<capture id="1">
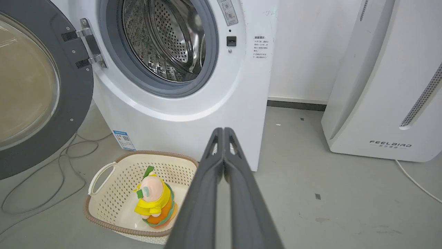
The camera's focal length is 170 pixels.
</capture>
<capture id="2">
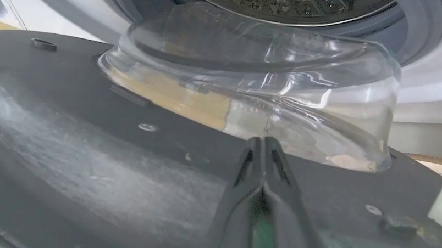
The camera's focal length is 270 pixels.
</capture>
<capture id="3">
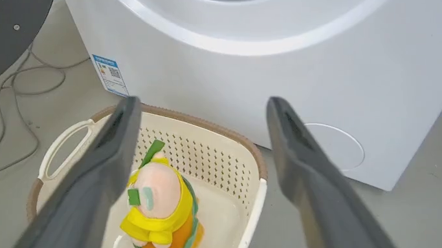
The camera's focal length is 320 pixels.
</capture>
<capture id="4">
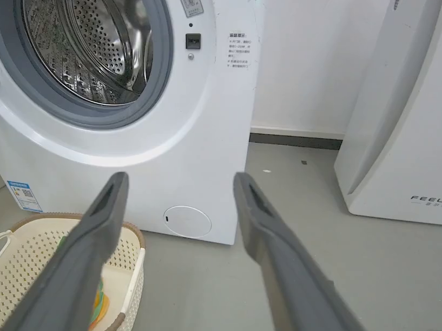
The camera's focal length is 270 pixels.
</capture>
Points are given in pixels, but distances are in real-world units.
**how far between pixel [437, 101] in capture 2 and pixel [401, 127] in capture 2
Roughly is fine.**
Estimated: 25 centimetres.

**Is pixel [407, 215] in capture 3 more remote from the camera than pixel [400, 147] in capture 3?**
Yes

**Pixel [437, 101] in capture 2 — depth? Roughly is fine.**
32 centimetres.

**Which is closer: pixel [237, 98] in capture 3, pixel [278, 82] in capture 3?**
Pretty sure it's pixel [278, 82] in capture 3.

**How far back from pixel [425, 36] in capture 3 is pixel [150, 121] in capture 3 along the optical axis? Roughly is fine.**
Just about 20 centimetres.

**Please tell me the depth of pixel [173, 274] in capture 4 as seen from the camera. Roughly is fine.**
It's roughly 61 centimetres from the lens.

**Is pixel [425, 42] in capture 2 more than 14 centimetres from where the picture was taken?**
Yes

